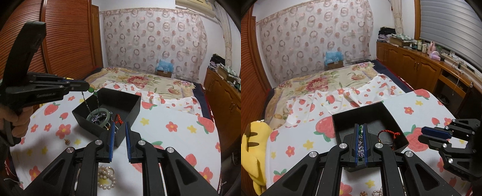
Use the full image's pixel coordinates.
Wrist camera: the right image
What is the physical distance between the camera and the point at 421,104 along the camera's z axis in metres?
0.31

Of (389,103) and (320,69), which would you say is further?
(320,69)

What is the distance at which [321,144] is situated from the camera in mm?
212

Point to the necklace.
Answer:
[361,129]

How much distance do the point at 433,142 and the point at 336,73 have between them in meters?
1.17

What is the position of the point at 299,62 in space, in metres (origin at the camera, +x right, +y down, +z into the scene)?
(-1.213, -0.704, 1.526)

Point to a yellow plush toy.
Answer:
[253, 153]

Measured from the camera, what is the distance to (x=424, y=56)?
1062mm

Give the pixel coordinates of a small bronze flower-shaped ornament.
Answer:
(363, 194)

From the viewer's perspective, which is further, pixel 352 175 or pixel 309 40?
pixel 309 40

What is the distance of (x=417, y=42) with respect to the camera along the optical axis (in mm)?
1311

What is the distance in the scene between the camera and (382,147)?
7.5cm

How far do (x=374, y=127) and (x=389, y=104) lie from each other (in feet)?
0.34

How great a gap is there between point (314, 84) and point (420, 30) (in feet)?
6.52

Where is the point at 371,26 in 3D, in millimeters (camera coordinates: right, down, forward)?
(213, -1505, 1633)

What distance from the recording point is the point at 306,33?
1.27 m

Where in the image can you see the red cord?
(392,135)

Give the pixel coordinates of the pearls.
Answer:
(377, 194)

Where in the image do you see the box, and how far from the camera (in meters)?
[384,111], 0.231 meters

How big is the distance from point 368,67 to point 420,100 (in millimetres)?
1018

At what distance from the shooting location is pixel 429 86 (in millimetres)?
1095

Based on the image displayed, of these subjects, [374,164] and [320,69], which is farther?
[320,69]

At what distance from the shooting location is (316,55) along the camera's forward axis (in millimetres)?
1623
